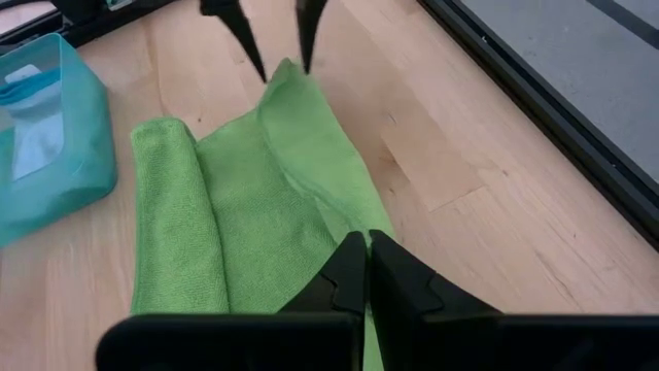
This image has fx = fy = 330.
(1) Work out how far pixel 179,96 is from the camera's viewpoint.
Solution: Roughly 36.8 centimeters.
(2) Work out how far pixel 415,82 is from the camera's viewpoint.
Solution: Roughly 31.2 centimeters.
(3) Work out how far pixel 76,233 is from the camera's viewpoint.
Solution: Roughly 31.6 centimeters.
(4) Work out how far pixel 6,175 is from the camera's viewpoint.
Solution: Roughly 36.5 centimeters.
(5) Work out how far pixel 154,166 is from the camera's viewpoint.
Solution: Roughly 30.0 centimeters.
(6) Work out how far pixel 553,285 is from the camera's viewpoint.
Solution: Roughly 21.8 centimeters.
